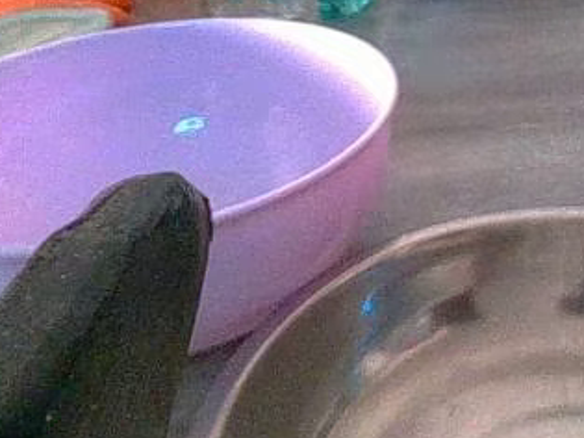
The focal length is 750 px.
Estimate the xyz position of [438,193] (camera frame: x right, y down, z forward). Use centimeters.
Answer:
(5.2, -0.9, 26.0)

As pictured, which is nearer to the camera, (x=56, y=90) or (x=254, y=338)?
(x=254, y=338)

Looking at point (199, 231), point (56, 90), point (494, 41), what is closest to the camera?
point (199, 231)

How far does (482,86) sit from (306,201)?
0.685ft

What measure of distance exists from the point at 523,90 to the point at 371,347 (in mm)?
202

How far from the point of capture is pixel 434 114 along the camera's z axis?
31.9cm

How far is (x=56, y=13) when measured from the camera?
0.373 metres

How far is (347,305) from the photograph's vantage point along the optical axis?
173mm

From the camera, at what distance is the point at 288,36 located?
0.242 metres

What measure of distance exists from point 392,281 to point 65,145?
11.9 cm

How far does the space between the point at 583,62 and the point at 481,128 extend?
9.1cm

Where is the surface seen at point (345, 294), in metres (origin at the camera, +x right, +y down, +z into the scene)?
(0.013, 0.017, 0.174)

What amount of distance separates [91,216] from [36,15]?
32.4 cm

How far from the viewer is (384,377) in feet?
0.555

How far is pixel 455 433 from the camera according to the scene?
16.5 centimetres

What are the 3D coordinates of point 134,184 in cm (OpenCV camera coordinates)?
(-1.8, -0.4, 9.1)

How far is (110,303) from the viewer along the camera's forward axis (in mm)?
70

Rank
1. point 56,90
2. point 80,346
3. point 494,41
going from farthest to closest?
point 494,41, point 56,90, point 80,346

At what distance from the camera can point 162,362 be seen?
85mm

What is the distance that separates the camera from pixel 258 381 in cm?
15.6

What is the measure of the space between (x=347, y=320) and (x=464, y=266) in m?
0.034

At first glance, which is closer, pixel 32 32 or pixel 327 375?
pixel 327 375

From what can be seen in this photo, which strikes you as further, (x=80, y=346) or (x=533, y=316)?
(x=533, y=316)
